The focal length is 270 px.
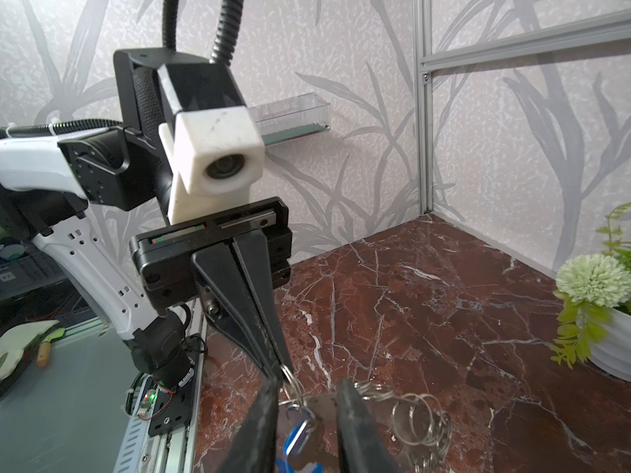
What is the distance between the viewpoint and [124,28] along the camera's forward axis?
21.10 inches

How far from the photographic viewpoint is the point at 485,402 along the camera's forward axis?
0.38m

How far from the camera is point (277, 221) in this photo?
0.654 feet

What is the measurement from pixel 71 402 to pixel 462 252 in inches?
35.98

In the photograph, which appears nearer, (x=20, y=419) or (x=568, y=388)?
(x=568, y=388)

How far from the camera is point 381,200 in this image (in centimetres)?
87.2

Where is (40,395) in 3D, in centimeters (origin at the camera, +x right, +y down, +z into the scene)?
(-60.6, 32.7, 55.6)

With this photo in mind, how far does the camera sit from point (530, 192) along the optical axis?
57.5cm

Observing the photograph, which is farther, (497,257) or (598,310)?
(497,257)

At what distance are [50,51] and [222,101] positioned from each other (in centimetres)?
70.6

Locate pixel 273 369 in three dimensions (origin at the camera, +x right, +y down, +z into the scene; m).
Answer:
(-0.022, 0.063, 0.134)

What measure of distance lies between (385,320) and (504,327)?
19.7 centimetres

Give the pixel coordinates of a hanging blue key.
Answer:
[298,438]

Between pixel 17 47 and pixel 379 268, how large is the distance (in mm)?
876

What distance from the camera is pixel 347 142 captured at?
0.77 m

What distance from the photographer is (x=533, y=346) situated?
435 mm

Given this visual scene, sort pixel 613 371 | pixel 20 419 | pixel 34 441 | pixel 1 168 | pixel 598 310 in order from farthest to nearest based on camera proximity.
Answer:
1. pixel 20 419
2. pixel 34 441
3. pixel 613 371
4. pixel 598 310
5. pixel 1 168

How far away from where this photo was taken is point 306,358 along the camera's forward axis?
1.646 feet
